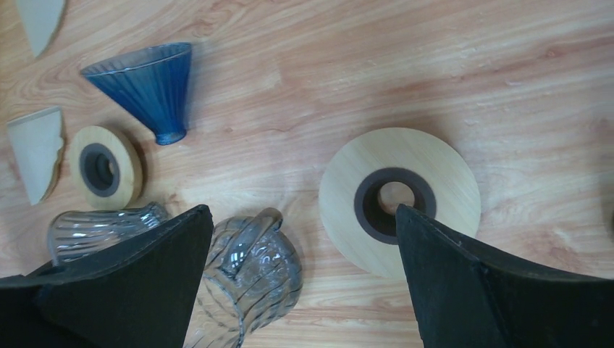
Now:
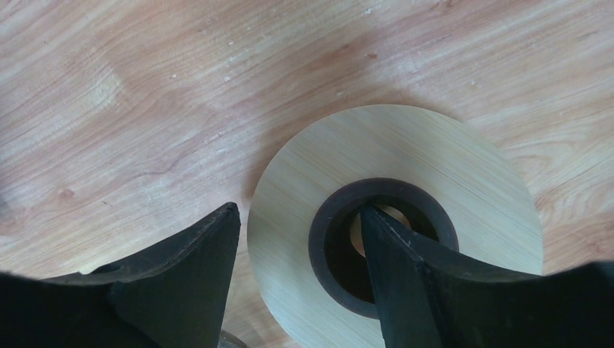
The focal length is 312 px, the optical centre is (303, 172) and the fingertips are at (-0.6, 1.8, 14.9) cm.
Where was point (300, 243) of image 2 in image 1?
[350, 191]
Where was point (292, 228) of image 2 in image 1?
[348, 182]
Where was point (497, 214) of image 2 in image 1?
[461, 204]
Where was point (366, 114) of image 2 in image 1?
[407, 133]
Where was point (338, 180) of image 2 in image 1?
[381, 164]
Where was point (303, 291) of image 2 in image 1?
[345, 218]
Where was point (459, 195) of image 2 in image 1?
[444, 190]
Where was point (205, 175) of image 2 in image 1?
[306, 138]
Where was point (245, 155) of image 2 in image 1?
[332, 132]
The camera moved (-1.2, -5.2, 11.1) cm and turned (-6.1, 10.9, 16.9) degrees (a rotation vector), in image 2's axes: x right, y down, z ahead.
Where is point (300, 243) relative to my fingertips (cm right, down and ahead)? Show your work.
Match in image 1: (350, 191)
Lens distortion: small
Without the rotation = (350, 191) rotated by (6.1, -10.9, -16.9) degrees = (290, 152)
Shift in y = 152 - 243 = -91 px
Pixels from centre = 152 - 172 = -20 px
Depth = (focal length * move down - pixels from centre * move ahead) / shift = (312 * (-5.2) - (-20) * 11.1) / (-91) = (-1622.4 - (-222)) / (-91) = -1400.4 / (-91) = 15.4 cm
Right of the camera = (x - centre x) * depth / focal length = (300 - 303) * 15.4 / 312 = -0.1 cm
Down from the camera = (y - centre y) * depth / focal length = (243 - 172) * 15.4 / 312 = 3.5 cm
From the fingertips = (right, down, depth) - fingertips = (-0.1, 3.5, 15.4) - (-0.6, 1.8, 14.9) = (0.5, 1.7, 0.5) cm
Between the fingers? maybe
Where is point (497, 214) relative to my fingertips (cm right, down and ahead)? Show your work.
Match in image 1: (461, 204)
Lens distortion: small
Without the rotation = (461, 204) rotated by (6.1, -10.9, -16.9) degrees = (391, 134)
Shift in x = 391 - 497 = -106 px
Pixels from centre = 391 - 303 = 88 px
Depth = (focal length * move right - pixels from centre * move ahead) / shift = (312 * (-1.2) - 88 * 11.1) / (-106) = (-374.4 - 976.8) / (-106) = -1351.2 / (-106) = 12.7 cm
Right of the camera = (x - centre x) * depth / focal length = (497 - 303) * 12.7 / 312 = 7.9 cm
Down from the camera = (y - centre y) * depth / focal length = (214 - 172) * 12.7 / 312 = 1.7 cm
From the fingertips = (right, down, depth) - fingertips = (7.9, 1.7, 12.7) - (-0.6, 1.8, 14.9) = (8.5, -0.1, -2.2) cm
Between the fingers? no
